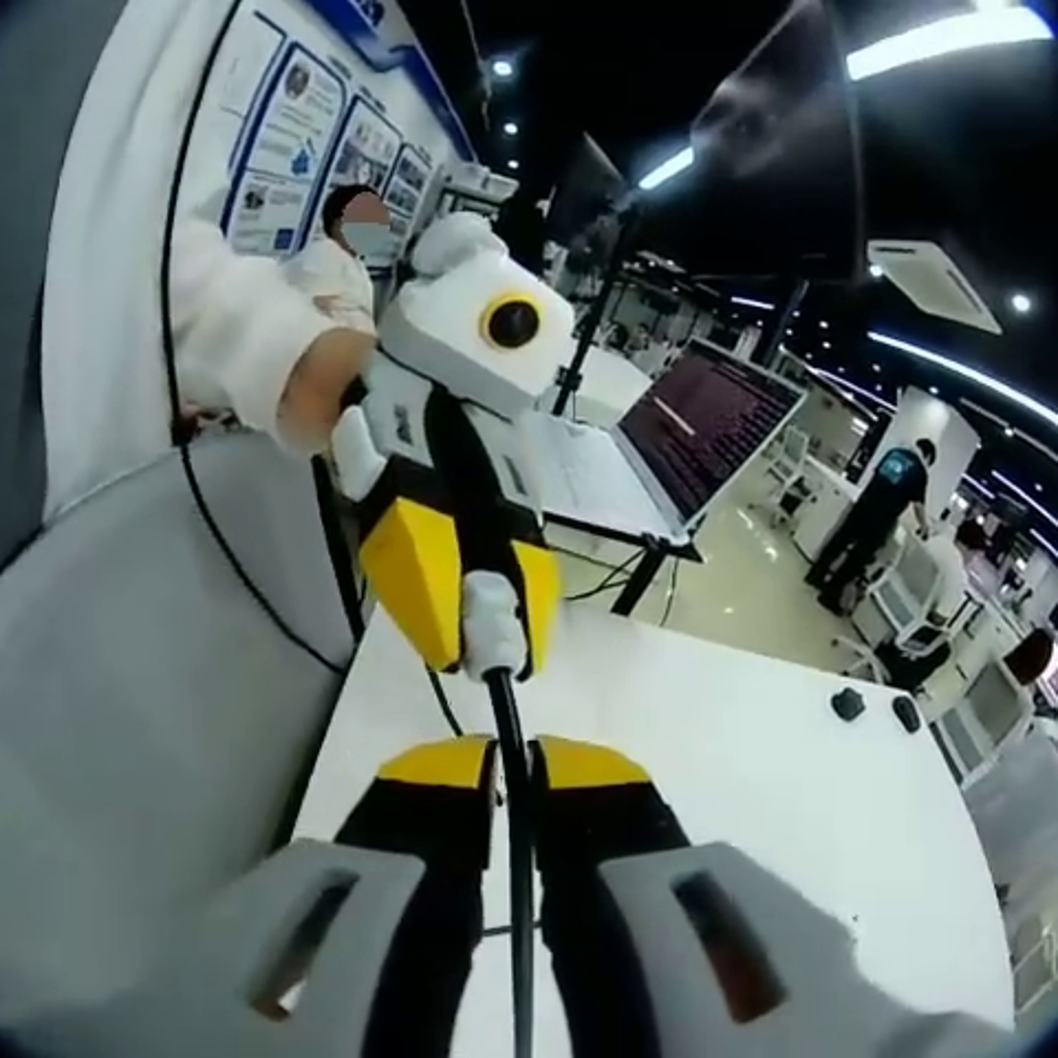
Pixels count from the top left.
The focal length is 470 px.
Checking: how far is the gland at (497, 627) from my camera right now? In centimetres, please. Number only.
12.8
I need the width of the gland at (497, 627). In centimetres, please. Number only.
1.7
